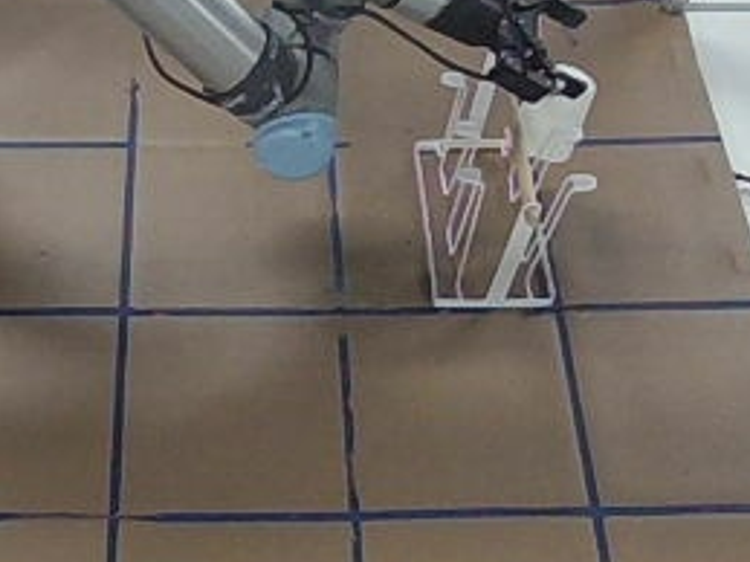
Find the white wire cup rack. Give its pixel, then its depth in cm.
(485, 247), 120.7 cm
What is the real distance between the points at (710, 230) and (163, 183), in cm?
63.5
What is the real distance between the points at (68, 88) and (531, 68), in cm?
59.6
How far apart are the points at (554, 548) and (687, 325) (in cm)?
31.3
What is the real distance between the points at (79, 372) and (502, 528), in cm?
46.5
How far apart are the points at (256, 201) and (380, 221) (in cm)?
14.7
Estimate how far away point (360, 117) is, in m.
1.313
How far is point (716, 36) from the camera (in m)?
1.488
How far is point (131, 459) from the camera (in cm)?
109.3
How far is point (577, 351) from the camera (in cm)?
115.0
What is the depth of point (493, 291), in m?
1.167
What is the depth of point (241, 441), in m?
1.107
